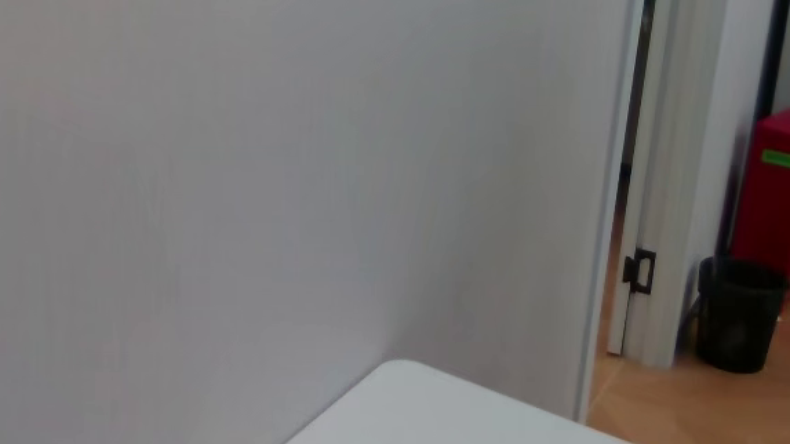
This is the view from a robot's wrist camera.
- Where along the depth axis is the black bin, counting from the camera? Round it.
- Close to 2.3 m.
